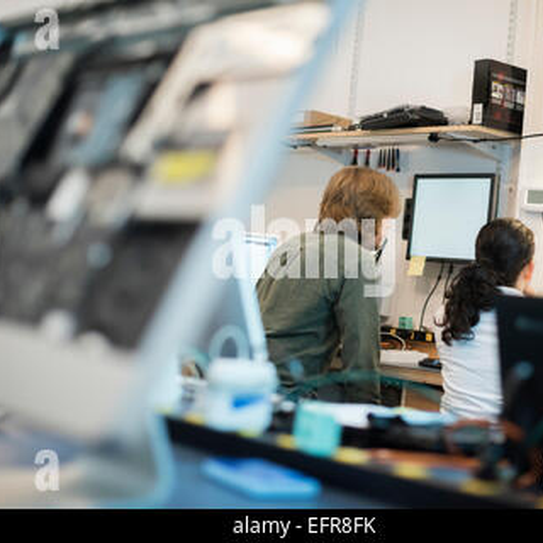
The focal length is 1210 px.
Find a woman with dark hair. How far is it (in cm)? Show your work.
Location: (479, 319)
Opposite edges: (457, 416), (506, 219)
Apparent span = √((506 − 457)² + (416 − 219)²) = 203 px
True span ≈ 66.2 cm
Depth = focal length × true span / apparent span = 1210 × 66.2 / 203 = 394.6 cm
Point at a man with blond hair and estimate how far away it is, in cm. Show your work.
Location: (331, 291)
Opposite edges: (307, 396), (357, 168)
Apparent span = √((357 − 307)² + (396 − 168)²) = 233 px
True span ≈ 73.8 cm
Depth = focal length × true span / apparent span = 1210 × 73.8 / 233 = 383.3 cm
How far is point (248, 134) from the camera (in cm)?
204.6
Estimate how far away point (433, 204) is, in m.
5.61
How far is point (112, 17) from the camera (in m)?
2.23
